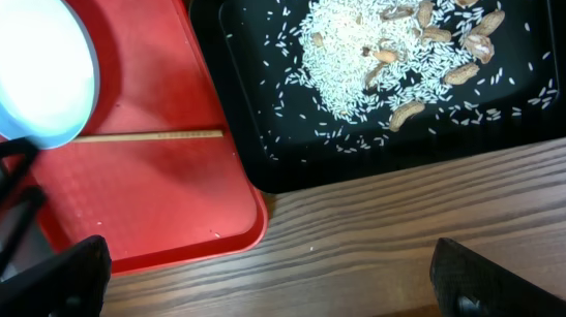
**Question:** When listing objects in order starting from the image's left edge, does the chopstick located at (x=168, y=135) come before or after the gripper?
**Answer:** before

**Question:** After mirroring the image left-to-right, on which side of the gripper, right or left, would the chopstick located at (x=168, y=135) sit?
**Answer:** right

